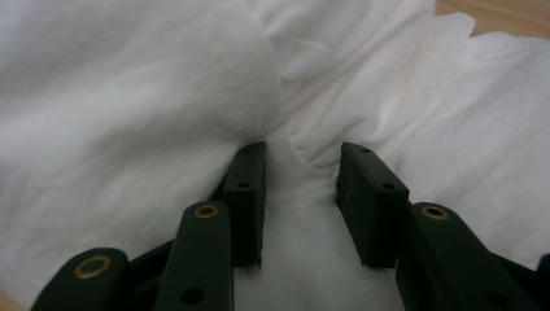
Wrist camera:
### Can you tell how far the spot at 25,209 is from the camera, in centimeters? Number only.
9.0

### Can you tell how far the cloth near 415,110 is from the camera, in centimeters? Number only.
14.3

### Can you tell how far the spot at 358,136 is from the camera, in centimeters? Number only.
12.5

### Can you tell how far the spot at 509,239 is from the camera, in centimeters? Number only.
10.0

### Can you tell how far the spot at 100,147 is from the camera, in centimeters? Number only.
8.9

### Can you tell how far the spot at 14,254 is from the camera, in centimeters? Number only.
8.8

